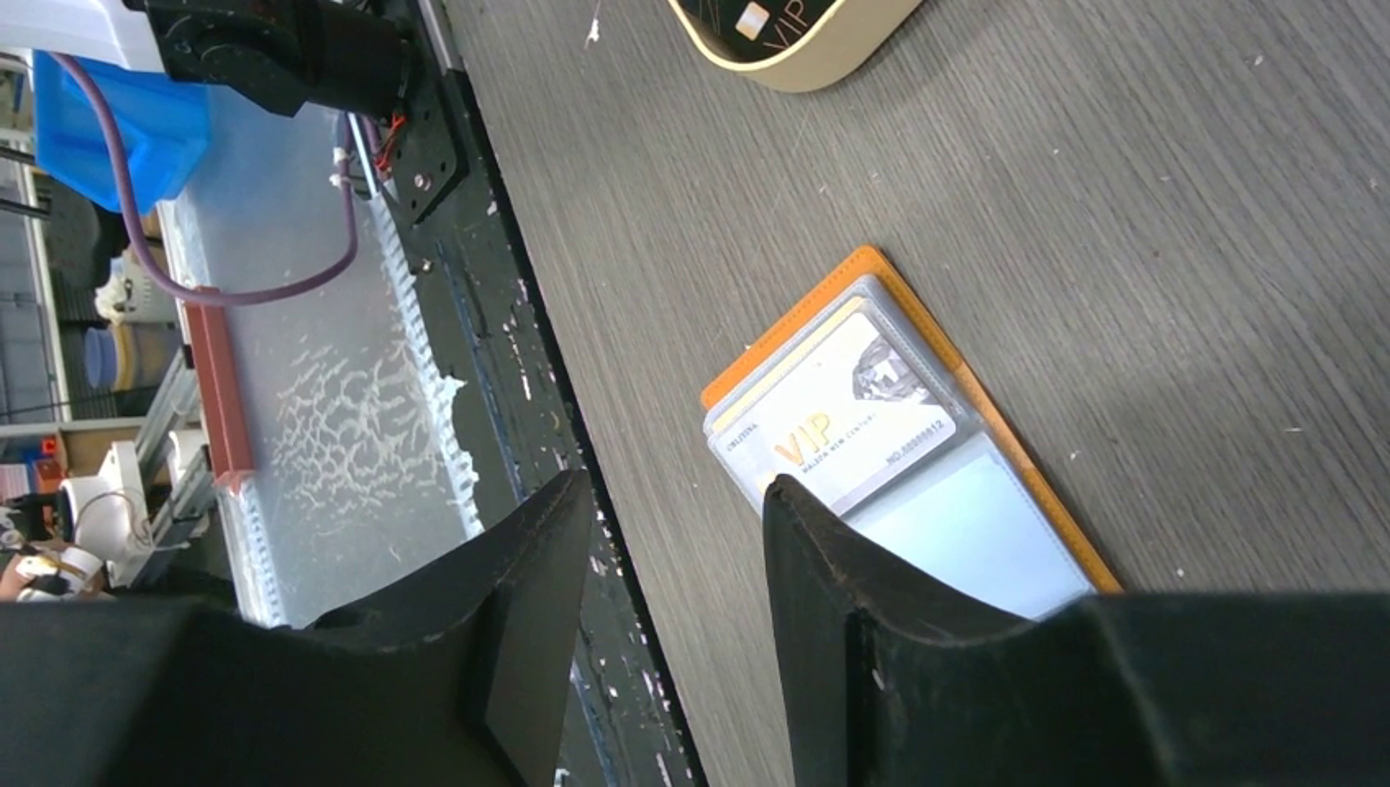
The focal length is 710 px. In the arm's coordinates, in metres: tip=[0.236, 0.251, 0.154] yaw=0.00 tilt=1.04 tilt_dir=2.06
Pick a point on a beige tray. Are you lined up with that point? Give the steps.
Beige tray: pixel (841, 53)
Spot straight below the gripper: (904, 450)
Gap right in the image ≈ -0.018 m
Gap up in the image ≈ 0.141 m
Image right, in the arm's axes = (cos(yaw), sin(yaw)) = (cos(0.00), sin(0.00)) = (1.000, 0.000)
Image up, in the arm's axes = (-sin(yaw), cos(yaw)) = (0.000, 1.000)
Move = gap right × image right + gap up × image up = -0.018 × (1.000, 0.000) + 0.141 × (0.000, 1.000) = (-0.018, 0.141) m
Target = tip + move = (0.236, 0.251) + (-0.018, 0.141) = (0.218, 0.392) m
Distance to move = √((-0.018)² + 0.141²) = 0.142 m
Lined up (within 0.02 m)? 0.142 ≥ 0.02, so no
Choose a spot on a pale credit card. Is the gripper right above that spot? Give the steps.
Pale credit card: pixel (841, 425)
Spot straight below the gripper: (904, 450)
Gap right in the image ≈ -0.023 m
Gap up in the image ≈ 0.008 m
Image right, in the arm's axes = (cos(yaw), sin(yaw)) = (cos(0.00), sin(0.00)) = (1.000, 0.000)
Image up, in the arm's axes = (-sin(yaw), cos(yaw)) = (0.000, 1.000)
Move = gap right × image right + gap up × image up = -0.023 × (1.000, 0.000) + 0.008 × (0.000, 1.000) = (-0.023, 0.008) m
Target = tip + move = (0.236, 0.251) + (-0.023, 0.008) = (0.213, 0.259) m
Distance to move = √((-0.023)² + 0.008²) = 0.024 m
Lined up (within 0.02 m)? 0.024 ≥ 0.02, so no
